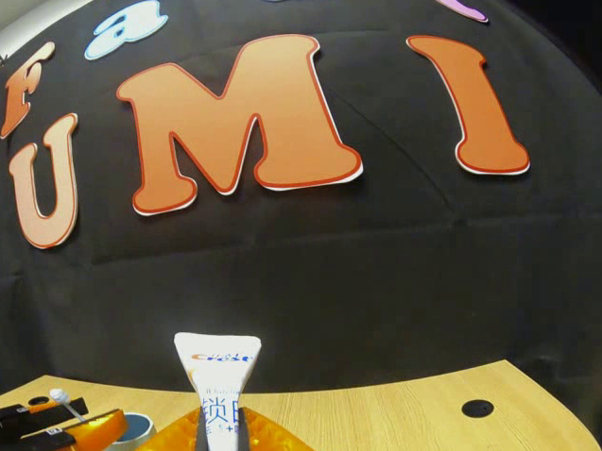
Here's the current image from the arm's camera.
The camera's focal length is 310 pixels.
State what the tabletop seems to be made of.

It seems to be made of light-coloured wood or a wood-look laminate.

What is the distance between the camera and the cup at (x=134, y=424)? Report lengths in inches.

Approx. 9 in

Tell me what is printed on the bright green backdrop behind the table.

The backdrop is black rather than green, and it has large colourful cutout letters on it.

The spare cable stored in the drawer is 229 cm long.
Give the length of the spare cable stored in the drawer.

229 cm

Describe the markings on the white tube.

It has blue printed characters and a small logo in orange and blue near its wide end.

